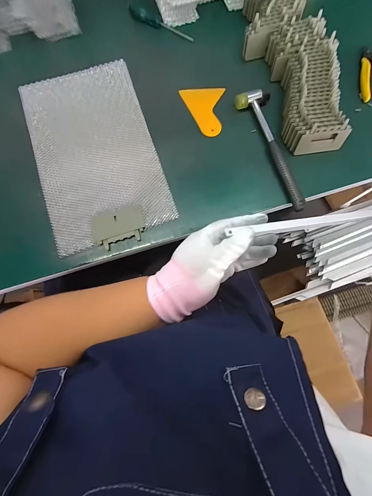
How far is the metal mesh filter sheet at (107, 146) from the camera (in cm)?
41.6
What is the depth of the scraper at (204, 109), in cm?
43.3
